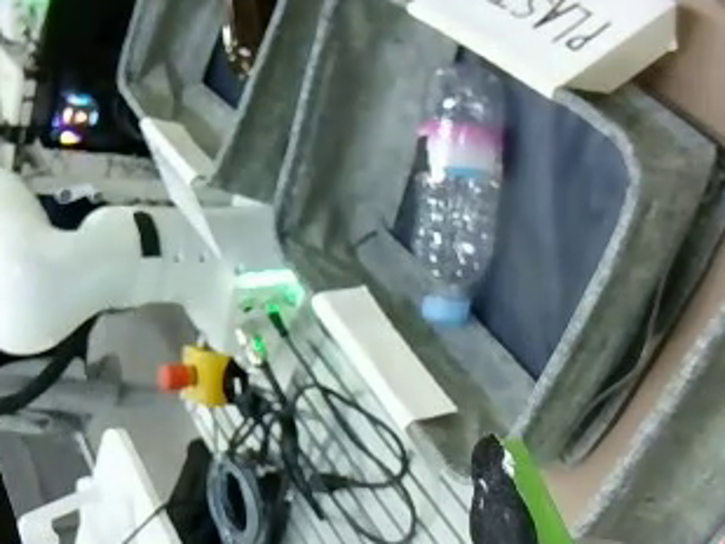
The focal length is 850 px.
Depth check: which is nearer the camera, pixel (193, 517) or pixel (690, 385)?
Pixel (690, 385).

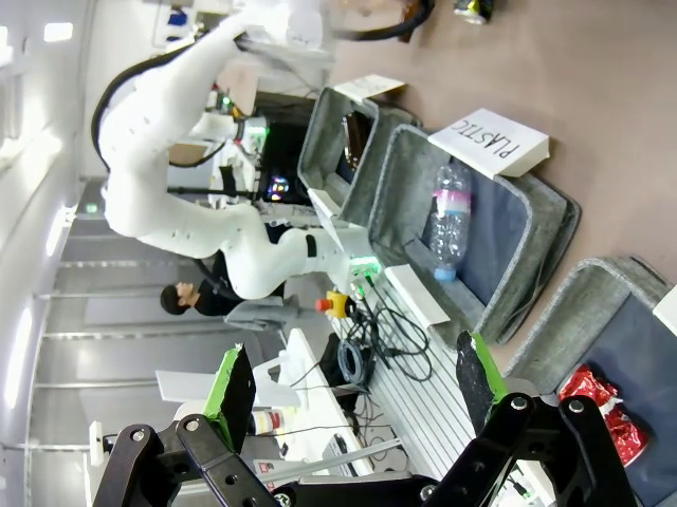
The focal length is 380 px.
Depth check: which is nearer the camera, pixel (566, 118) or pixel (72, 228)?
Pixel (566, 118).

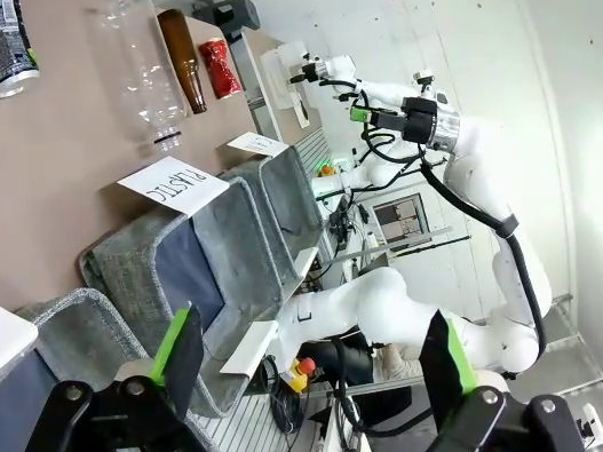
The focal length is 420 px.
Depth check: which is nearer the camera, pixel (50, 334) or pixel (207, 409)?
Pixel (50, 334).

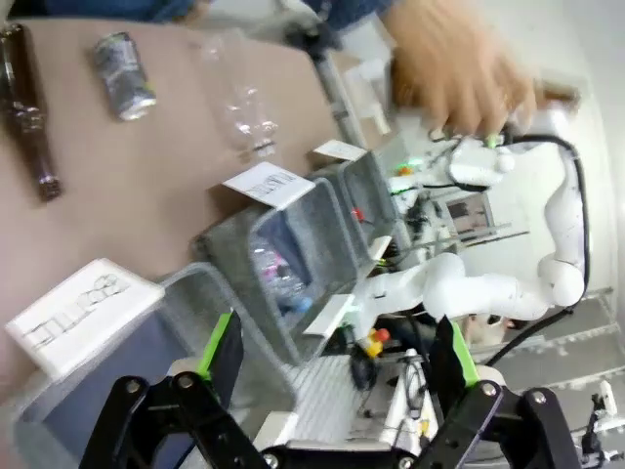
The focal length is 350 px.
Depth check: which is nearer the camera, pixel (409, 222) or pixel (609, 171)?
Pixel (409, 222).

